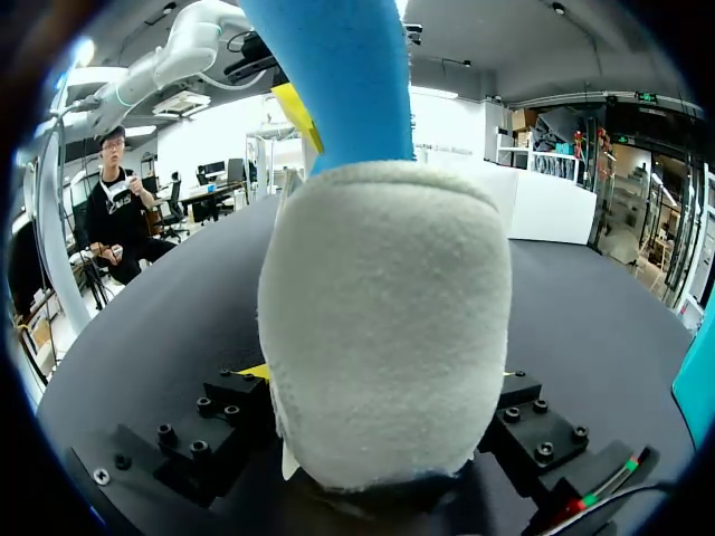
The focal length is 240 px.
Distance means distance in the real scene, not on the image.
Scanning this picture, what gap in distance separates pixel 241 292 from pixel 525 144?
481.3cm

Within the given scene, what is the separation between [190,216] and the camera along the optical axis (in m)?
3.527

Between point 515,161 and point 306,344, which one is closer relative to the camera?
point 306,344

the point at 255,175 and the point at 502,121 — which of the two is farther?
the point at 502,121

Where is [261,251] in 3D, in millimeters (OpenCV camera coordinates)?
(-169, -35, 325)

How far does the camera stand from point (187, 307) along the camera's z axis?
19.0 centimetres

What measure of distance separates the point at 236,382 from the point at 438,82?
524.3 centimetres

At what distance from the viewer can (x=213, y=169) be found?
378.1cm

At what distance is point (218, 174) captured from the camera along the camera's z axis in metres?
3.874

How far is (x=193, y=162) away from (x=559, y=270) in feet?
19.218

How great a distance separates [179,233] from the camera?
2.906 metres

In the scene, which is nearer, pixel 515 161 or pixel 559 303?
pixel 559 303

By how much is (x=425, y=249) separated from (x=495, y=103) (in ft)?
18.477

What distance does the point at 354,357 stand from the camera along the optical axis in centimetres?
4.8

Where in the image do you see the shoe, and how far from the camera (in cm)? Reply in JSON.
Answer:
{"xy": [385, 324], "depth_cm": 4.7}

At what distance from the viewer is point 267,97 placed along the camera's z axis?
4.961 ft

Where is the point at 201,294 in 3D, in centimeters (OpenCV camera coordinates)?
(-19.7, 2.2, 21.5)

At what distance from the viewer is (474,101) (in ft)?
11.680
